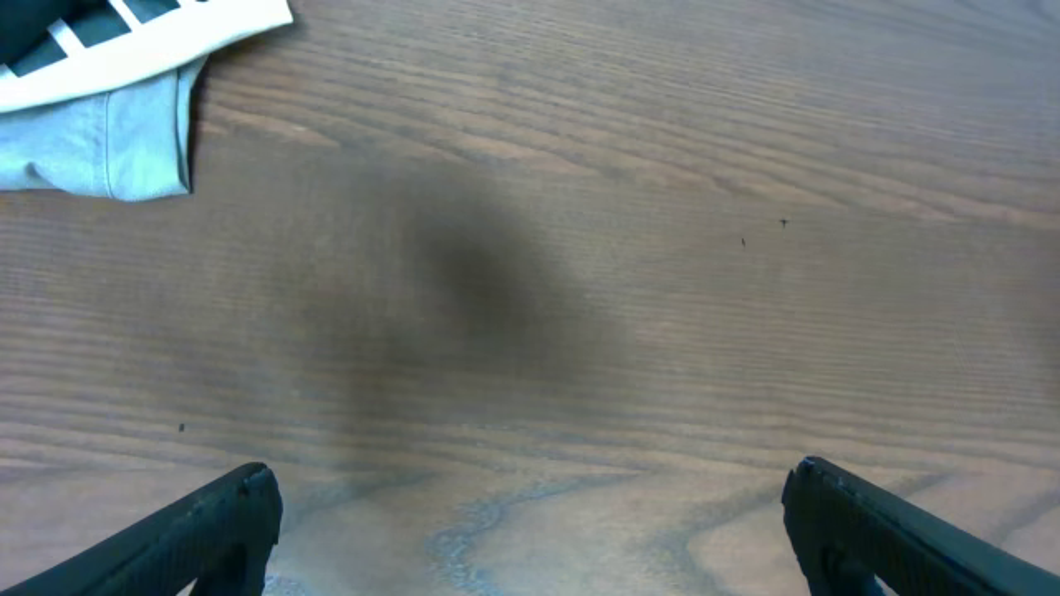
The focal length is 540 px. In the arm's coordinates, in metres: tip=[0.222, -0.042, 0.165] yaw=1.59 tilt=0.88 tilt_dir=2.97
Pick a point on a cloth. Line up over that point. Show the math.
Cloth: at (96, 146)
Where the gripper would land: (447, 512)
Error right in the picture ≈ -0.184 m
Error up in the picture ≈ 0.163 m
Picture right, in the arm's axes = (cos(yaw), sin(yaw)) = (cos(1.59), sin(1.59)) = (-0.019, 1.000)
Picture up, in the arm's axes = (-sin(yaw), cos(yaw)) = (-1.000, -0.019)
Move = error right * picture right + error up * picture up = -0.184 * (-0.019, 1.000) + 0.163 * (-1.000, -0.019) = (-0.160, -0.187) m
Target = tip + move = (0.222, -0.042) + (-0.160, -0.187) = (0.062, -0.229) m
Length of the move = sqrt((-0.160)^2 + (-0.187)^2) = 0.246 m
Lined up before moving (within 0.02 m)? 0.246 >= 0.02, so no
